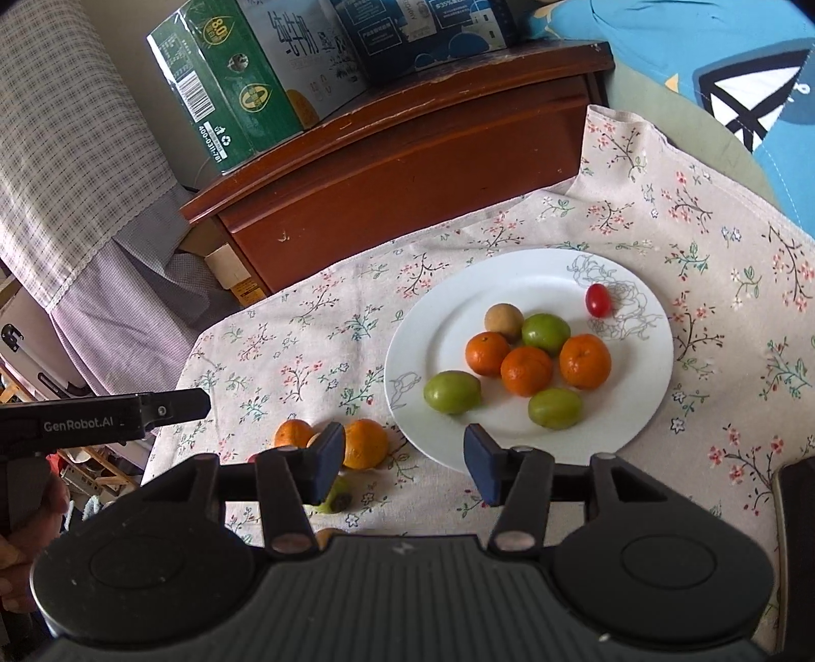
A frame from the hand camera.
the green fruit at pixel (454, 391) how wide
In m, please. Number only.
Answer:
0.036
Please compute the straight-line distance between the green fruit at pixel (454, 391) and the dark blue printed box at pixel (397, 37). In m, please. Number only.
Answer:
0.535
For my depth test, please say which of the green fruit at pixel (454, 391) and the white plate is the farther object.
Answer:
white plate
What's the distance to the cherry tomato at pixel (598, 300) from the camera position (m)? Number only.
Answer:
0.241
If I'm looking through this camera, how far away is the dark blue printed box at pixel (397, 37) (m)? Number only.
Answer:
0.438
